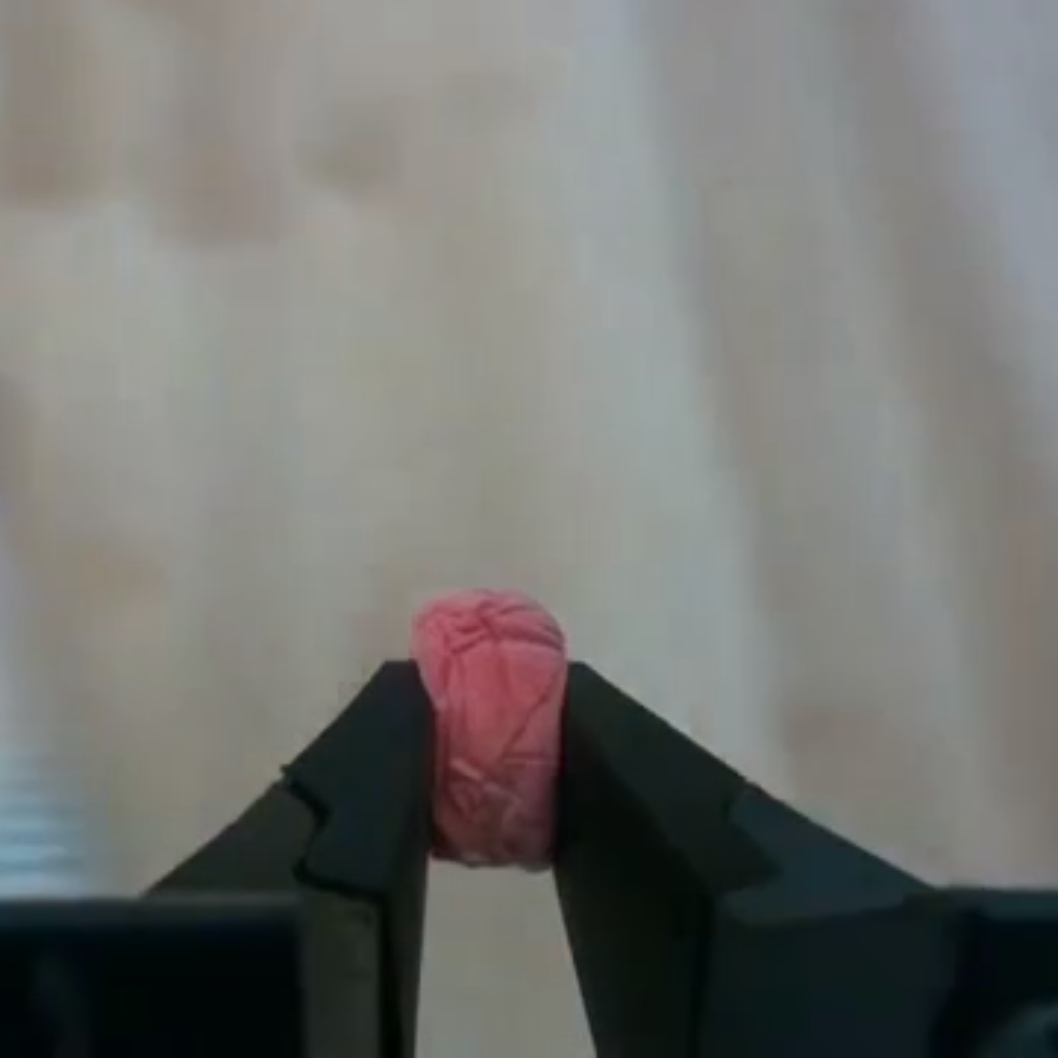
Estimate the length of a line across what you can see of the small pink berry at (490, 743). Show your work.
Actual size ≈ 2.8 cm
Opposite edges: (490, 592), (490, 865)
Size in the image = 865 − 592 = 273 px
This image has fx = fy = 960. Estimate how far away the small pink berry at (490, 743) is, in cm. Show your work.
Distance = focal length × actual size ÷ size in the image = 960 × 2.8 ÷ 273 = 9.8 cm
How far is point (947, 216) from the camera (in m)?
0.290
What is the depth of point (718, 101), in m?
0.311
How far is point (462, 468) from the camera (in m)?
0.278
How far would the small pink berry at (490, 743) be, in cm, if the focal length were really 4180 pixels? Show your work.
Distance = focal length × actual size ÷ size in the image = 4180 × 2.8 ÷ 273 = 42.9 cm
